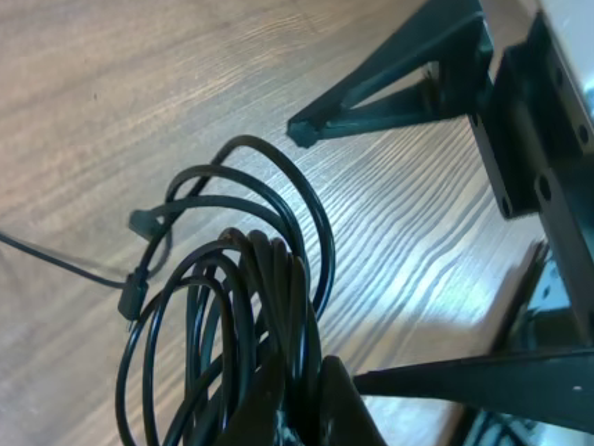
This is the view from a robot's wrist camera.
depth to the point at <13, 301> (centimeters): 25.9
nearer to lens (the point at <396, 250> / the point at <42, 230>): point at <42, 230>
line length the point at <83, 169> to the point at <13, 301> (centimeters): 9.4
the point at <122, 283> depth (centimeters): 29.0
far object the point at <65, 337> vs the point at <179, 42>: point at <179, 42>
the point at <42, 230> distance from the point at <179, 42> (centimeters): 19.2
the point at <83, 169> observed depth (centimeters): 30.2
